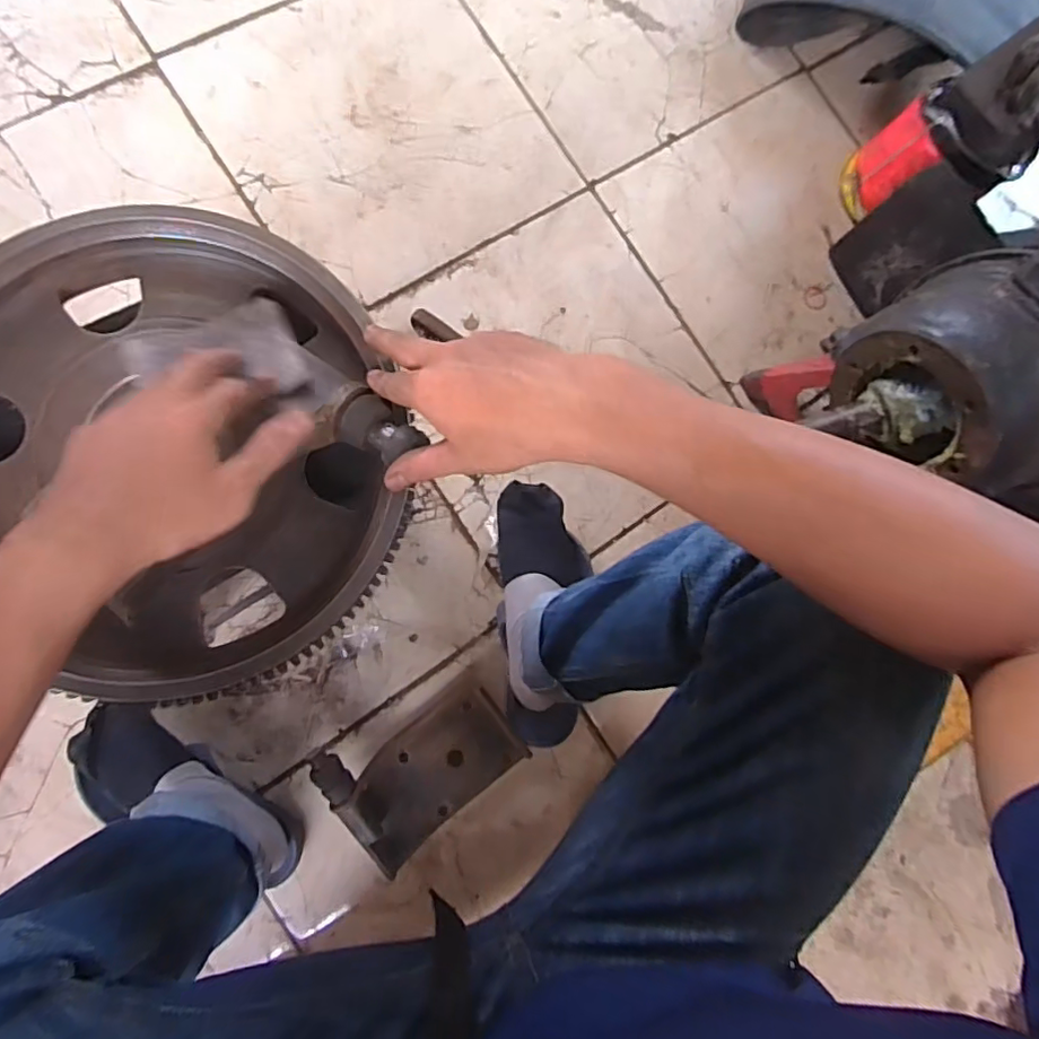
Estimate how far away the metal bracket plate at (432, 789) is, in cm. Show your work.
Opposite edges: (345, 825), (496, 702)
Real size ≈ 21.2 cm
Apparent size = √((496 - 345)² + (825 - 702)²) = 195 px
Focal length ≈ 640 px
Depth = focal length × real size / apparent size = 640 × 21.2 / 195 = 69.6 cm
